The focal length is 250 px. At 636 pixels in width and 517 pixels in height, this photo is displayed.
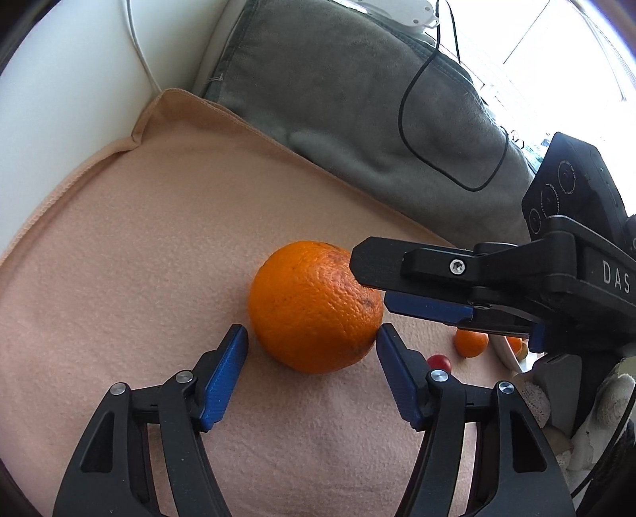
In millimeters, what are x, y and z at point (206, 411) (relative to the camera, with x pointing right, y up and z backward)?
(-34, -47, -62)

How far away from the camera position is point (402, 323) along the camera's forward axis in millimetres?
188

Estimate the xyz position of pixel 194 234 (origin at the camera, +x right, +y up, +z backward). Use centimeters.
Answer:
(-7.5, 1.9, -14.1)

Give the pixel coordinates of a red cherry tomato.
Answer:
(439, 363)

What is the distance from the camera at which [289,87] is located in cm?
20.3

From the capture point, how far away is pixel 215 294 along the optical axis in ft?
0.415

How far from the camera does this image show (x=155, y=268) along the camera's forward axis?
11.5 centimetres

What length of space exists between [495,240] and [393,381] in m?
0.326

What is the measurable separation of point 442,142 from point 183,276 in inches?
10.61

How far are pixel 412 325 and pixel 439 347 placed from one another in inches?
1.51

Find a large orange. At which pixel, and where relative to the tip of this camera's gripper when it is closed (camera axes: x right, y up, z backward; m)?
[314,306], offset (0.001, 0.017, 0.032)

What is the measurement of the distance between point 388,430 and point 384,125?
0.868 feet

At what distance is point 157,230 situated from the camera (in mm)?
128

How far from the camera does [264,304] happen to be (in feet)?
0.345

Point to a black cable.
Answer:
(400, 119)

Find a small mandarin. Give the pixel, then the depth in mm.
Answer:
(471, 342), 190 mm

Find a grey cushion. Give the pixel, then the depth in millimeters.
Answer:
[338,100], 209 millimeters

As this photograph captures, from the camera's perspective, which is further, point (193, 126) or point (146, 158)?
point (193, 126)

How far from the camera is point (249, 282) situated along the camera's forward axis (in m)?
0.143

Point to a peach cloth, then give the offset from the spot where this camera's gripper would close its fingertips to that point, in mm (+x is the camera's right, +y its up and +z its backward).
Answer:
(139, 259), offset (-98, 38, 18)

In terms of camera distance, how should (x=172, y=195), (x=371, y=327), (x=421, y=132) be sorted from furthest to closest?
(x=421, y=132) → (x=172, y=195) → (x=371, y=327)

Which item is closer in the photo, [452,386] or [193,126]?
[452,386]

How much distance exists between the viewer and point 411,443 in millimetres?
120
